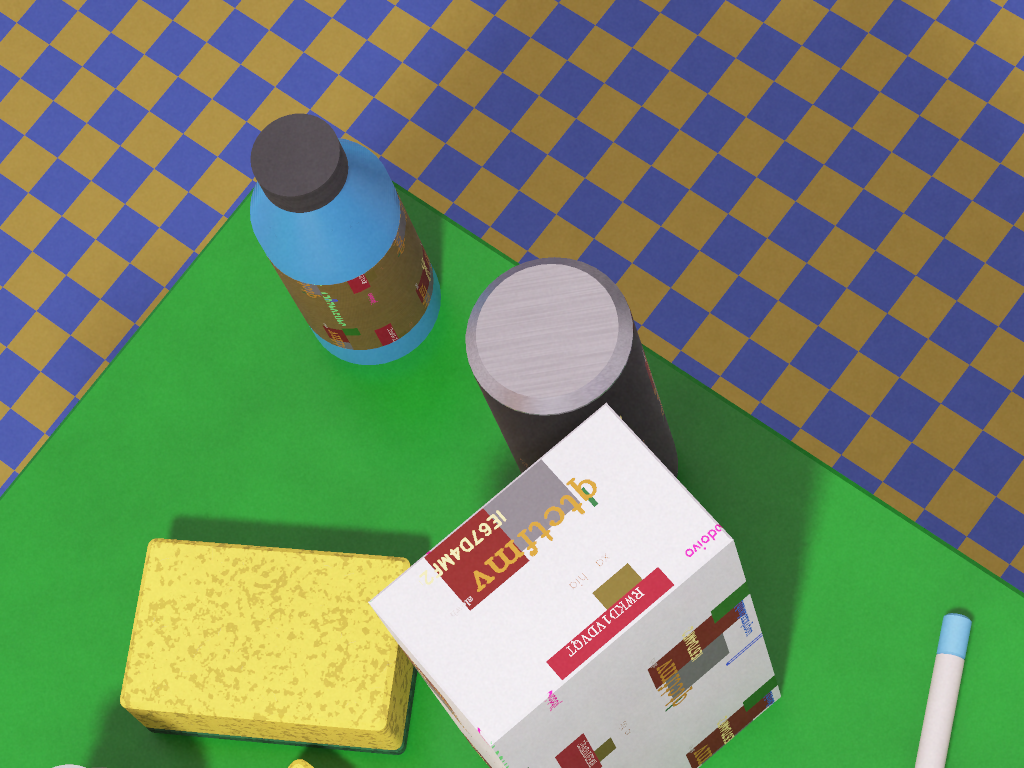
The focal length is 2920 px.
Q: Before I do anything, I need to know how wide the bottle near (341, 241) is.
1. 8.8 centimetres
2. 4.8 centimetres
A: 2
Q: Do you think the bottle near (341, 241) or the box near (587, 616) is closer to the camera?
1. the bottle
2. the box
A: 2
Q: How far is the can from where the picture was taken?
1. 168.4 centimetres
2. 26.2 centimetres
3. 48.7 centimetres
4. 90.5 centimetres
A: 4
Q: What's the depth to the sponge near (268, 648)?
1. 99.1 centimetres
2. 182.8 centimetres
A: 1
